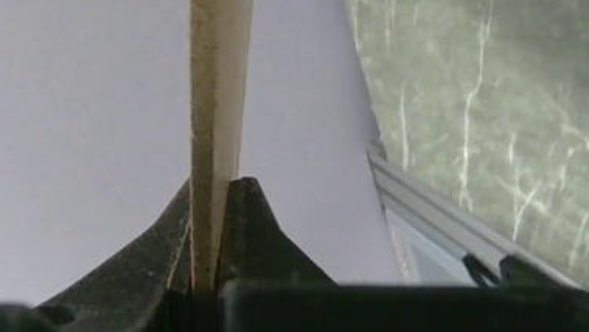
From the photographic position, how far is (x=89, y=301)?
0.077 metres

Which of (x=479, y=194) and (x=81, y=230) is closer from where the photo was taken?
(x=479, y=194)

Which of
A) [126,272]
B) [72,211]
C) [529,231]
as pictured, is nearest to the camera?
[126,272]

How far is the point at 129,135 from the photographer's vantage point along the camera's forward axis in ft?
1.888

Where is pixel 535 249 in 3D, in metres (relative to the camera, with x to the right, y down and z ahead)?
(0.171, 0.058, 0.501)

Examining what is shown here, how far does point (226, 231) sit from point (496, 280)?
1.556 feet

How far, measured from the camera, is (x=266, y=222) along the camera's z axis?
10.9 cm

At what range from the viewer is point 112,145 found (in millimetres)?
572

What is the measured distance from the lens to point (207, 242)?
10.0cm

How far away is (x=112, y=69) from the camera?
1.793 feet

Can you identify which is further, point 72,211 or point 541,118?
point 72,211

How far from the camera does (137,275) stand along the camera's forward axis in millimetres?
87

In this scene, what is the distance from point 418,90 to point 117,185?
0.270m

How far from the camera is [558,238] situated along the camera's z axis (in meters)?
0.467

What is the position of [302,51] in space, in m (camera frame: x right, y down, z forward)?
(0.006, -0.105, 0.610)

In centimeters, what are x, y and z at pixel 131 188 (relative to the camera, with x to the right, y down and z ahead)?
(-14.6, 1.9, 59.5)

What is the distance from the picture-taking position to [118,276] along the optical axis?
8.8 cm

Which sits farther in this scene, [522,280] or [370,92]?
[370,92]

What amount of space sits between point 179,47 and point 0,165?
0.578 ft

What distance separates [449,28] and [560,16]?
108mm

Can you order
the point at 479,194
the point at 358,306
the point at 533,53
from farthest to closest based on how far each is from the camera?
the point at 479,194, the point at 533,53, the point at 358,306

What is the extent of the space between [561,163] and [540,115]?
33mm

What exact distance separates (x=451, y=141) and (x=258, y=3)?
19.9cm
